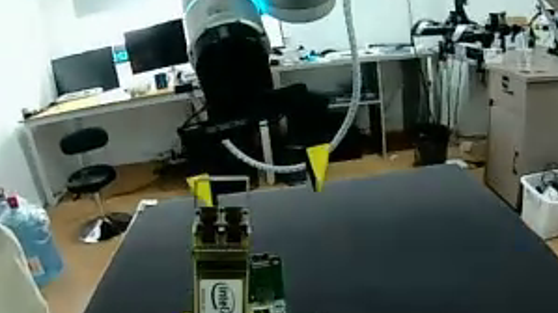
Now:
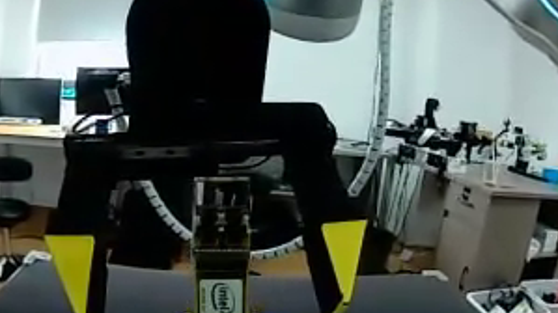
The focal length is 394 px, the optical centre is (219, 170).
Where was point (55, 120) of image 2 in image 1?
[115, 84]
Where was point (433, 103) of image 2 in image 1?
out of view
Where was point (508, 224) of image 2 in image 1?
[549, 108]
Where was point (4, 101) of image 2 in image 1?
[62, 80]
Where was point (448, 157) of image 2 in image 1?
[484, 49]
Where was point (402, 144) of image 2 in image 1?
[441, 41]
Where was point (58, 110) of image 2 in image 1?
[116, 75]
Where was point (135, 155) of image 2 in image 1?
[216, 132]
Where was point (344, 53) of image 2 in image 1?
out of view
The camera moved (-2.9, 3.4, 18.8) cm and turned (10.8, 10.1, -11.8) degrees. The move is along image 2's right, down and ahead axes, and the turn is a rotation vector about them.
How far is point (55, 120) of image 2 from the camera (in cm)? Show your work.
In image 1: (115, 84)
Lens distortion: too large to triangulate
Depth ≈ 285.0 cm
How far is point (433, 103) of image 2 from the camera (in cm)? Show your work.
In image 1: out of view, so can't triangulate
Depth ≈ 199.8 cm
